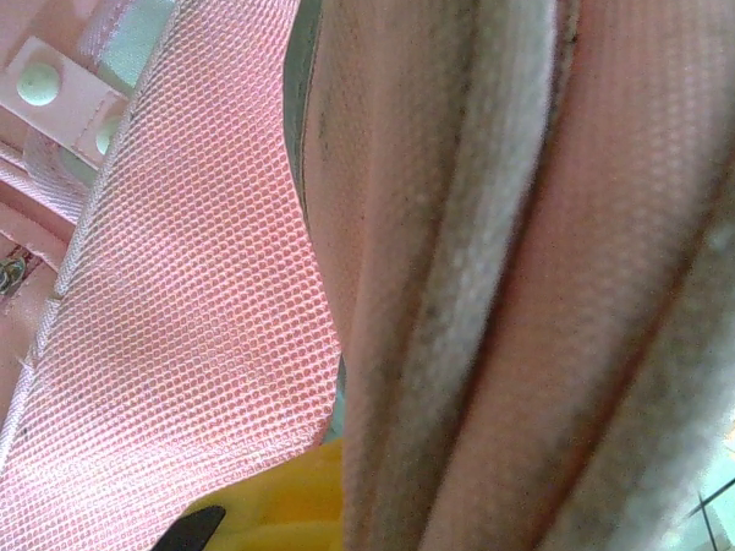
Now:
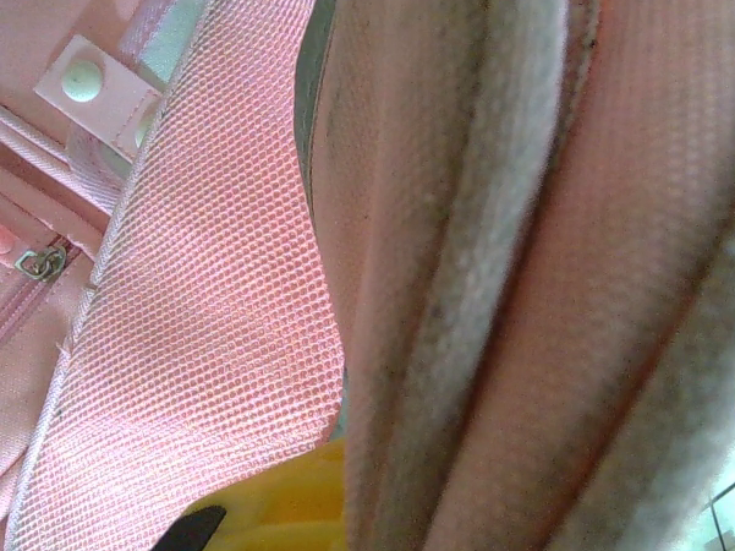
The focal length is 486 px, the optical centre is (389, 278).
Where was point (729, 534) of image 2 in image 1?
[721, 537]
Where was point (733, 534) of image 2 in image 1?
[725, 536]
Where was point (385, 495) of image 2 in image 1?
on the gripper
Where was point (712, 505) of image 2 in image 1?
[703, 506]
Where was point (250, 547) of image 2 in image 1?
on the gripper
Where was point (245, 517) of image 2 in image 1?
on the gripper
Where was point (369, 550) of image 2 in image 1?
on the gripper
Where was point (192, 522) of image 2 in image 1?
on the gripper
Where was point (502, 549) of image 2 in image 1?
on the gripper
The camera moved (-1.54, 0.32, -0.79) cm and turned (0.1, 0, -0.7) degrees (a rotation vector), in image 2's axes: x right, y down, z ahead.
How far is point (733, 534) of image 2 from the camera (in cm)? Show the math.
Match in image 1: (725, 536)
Lens distortion: small
Corrected for the turn = (725, 536) rotated by (-0.1, 0, 0.7) degrees = (722, 541)
Disparity in x = 722 - 733 = -11 px
Pixels from centre = 722 - 389 = 333 px
Depth = (focal length * move right - pixels from centre * move ahead) / disparity = (486 * (-1.54) - 333 * (-0.79)) / (-11) = (-748.44 - (-263.07)) / (-11) = -485.37 / (-11) = 44.1 cm
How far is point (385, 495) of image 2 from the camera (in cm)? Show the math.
Match in image 1: it moves with the camera, so can't triangulate
Depth by eye: about 5.5 cm
